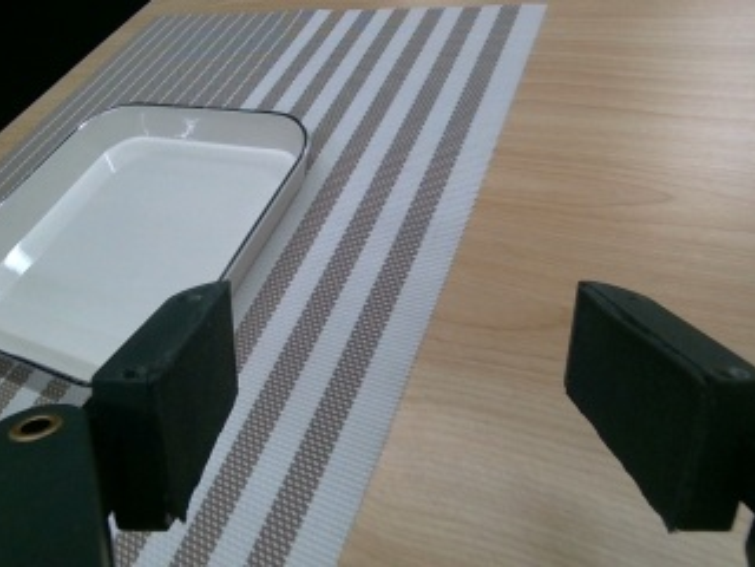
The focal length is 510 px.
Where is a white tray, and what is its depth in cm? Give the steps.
Position in the image: (140, 218)
Edge pixels: (6, 353), (253, 112)
Size in pixels = √((253 - 6)² + (353 - 112)²) = 345 px
Real size ≈ 15.8 cm
Depth = focal length × real size / size in pixels = 510 × 15.8 / 345 = 23.4 cm
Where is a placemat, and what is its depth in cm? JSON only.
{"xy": [397, 76], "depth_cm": 27.9}
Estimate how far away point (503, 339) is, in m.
0.173
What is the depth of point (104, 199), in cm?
27.1
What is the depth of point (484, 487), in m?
0.146
